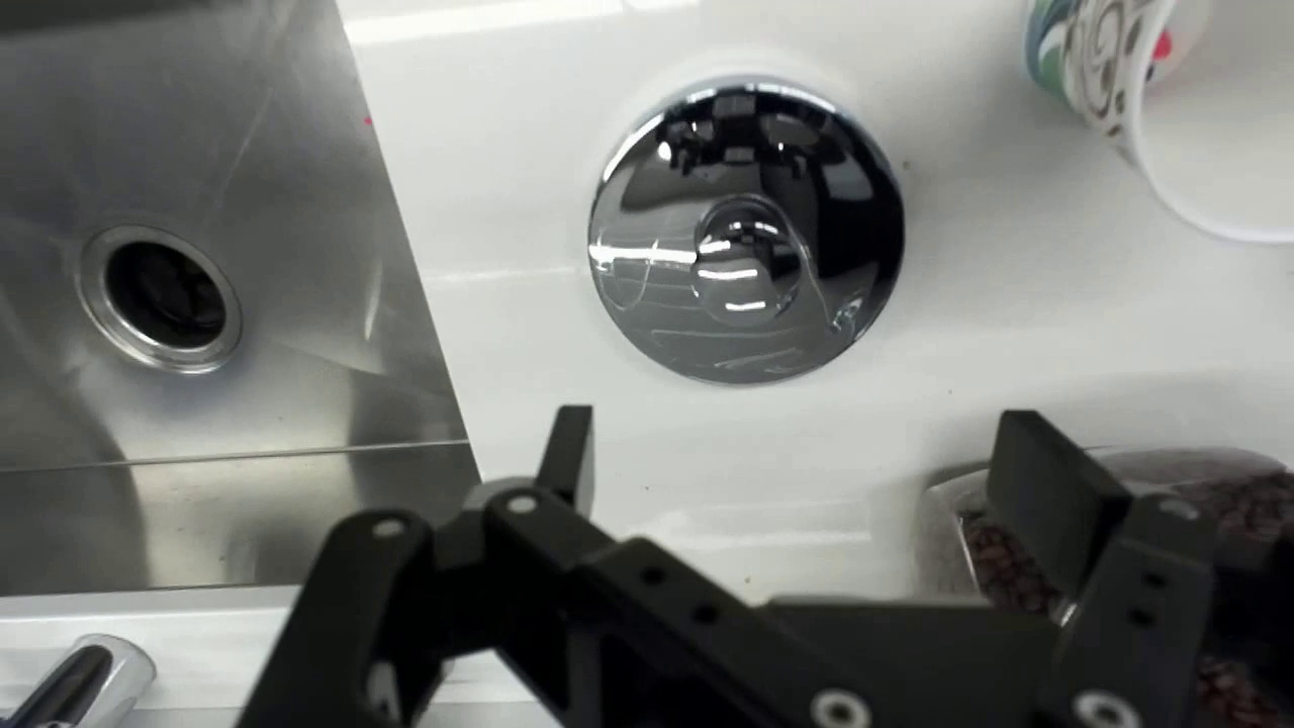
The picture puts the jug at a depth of 27.1 centimetres.
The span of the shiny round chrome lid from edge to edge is 12.2 centimetres.
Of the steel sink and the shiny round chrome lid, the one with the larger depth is the steel sink.
